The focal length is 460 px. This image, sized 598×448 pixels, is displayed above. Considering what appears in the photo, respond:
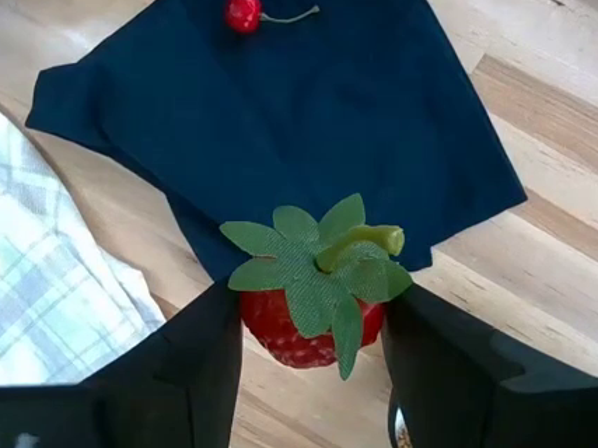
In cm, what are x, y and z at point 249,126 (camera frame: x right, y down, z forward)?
(-3.0, -5.9, 27.4)

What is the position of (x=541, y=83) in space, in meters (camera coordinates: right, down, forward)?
(0.139, -0.081, 0.266)

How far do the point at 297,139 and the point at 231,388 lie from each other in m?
0.207

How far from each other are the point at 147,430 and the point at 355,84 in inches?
10.00

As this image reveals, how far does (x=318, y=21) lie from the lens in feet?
0.871

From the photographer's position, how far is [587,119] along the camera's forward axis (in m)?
0.269

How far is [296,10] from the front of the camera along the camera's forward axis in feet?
0.867

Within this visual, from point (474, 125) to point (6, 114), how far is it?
1.024 ft

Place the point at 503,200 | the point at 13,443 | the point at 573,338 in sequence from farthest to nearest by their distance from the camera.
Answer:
the point at 573,338 > the point at 503,200 > the point at 13,443

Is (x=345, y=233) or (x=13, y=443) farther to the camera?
(x=345, y=233)

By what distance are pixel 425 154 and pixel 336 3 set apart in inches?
4.07

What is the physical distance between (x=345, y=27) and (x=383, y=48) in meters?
0.025

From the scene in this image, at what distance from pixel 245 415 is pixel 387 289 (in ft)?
0.974

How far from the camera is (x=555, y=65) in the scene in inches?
10.33

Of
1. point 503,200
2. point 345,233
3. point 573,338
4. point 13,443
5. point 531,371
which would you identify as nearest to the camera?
point 13,443

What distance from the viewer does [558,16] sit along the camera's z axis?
0.255 meters

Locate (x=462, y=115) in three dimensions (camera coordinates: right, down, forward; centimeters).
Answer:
(9.7, -6.4, 27.3)

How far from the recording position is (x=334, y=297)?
0.302ft

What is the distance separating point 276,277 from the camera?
0.094 meters

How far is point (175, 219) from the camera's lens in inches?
11.71

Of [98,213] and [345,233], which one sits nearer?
[345,233]

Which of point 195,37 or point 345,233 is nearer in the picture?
point 345,233

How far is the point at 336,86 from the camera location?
0.895ft
